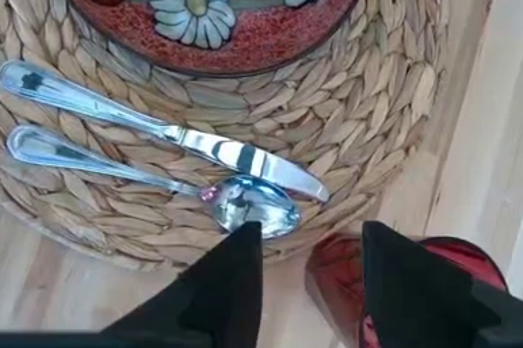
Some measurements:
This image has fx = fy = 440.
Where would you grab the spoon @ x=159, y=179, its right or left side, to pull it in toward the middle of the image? right
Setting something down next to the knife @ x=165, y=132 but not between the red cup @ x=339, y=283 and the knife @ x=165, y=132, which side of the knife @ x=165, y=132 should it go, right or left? left
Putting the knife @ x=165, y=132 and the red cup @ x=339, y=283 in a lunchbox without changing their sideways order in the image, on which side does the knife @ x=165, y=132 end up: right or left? left
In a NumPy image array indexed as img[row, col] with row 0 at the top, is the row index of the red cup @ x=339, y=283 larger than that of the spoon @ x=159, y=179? yes
